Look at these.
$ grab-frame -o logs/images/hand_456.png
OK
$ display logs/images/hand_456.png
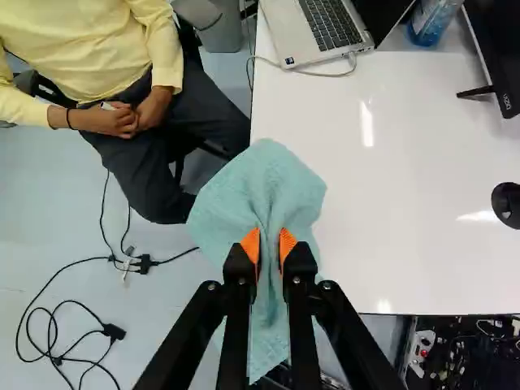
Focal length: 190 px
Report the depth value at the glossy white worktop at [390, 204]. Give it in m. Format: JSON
{"result_m": 0.36}
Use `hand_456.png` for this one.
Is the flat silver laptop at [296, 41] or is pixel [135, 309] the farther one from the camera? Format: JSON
{"result": "pixel [135, 309]"}
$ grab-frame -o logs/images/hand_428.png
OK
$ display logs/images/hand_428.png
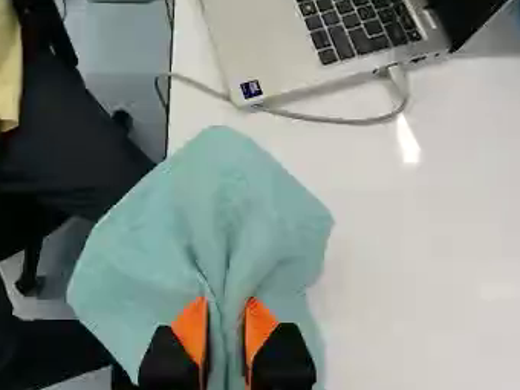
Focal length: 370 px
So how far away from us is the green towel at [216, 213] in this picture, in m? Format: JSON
{"result_m": 0.19}
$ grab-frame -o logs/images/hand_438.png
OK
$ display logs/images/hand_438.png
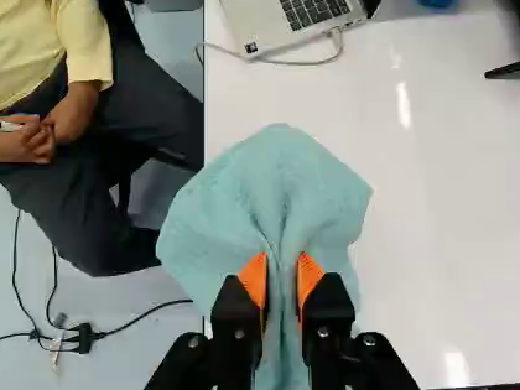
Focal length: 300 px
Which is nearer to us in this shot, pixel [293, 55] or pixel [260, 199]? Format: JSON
{"result": "pixel [260, 199]"}
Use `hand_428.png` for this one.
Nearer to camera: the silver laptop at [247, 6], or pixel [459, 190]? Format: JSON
{"result": "pixel [459, 190]"}
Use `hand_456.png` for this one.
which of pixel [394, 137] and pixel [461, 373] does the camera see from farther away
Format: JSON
{"result": "pixel [461, 373]"}
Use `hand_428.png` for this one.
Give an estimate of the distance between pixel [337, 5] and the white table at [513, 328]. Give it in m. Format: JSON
{"result_m": 0.35}
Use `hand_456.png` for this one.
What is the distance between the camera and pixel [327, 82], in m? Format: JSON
{"result_m": 0.43}
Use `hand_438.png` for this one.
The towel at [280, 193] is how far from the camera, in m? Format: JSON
{"result_m": 0.18}
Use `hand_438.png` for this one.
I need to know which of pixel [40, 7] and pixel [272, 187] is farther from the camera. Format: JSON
{"result": "pixel [40, 7]"}
